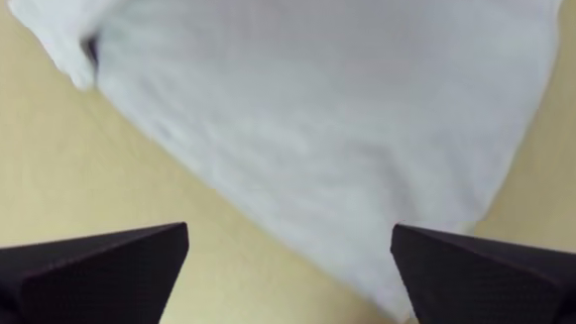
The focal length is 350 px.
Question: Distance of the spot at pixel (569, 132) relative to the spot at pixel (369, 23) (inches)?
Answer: 7.2 in.

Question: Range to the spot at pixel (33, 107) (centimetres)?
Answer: 22.3 cm.

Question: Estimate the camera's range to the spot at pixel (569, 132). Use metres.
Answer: 0.208 m.

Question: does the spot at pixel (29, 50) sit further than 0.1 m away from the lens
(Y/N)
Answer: Y.

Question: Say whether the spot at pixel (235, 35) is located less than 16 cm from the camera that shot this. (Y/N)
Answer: N.

